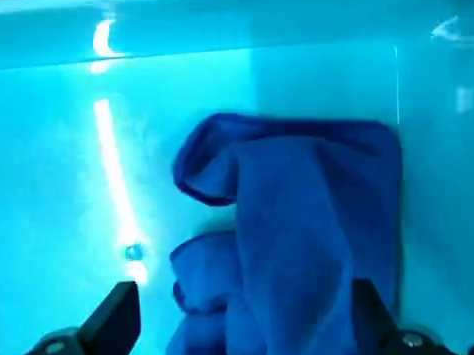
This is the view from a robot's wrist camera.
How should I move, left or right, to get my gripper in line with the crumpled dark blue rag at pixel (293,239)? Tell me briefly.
Measured against the claw, the crumpled dark blue rag at pixel (293,239) lies right.

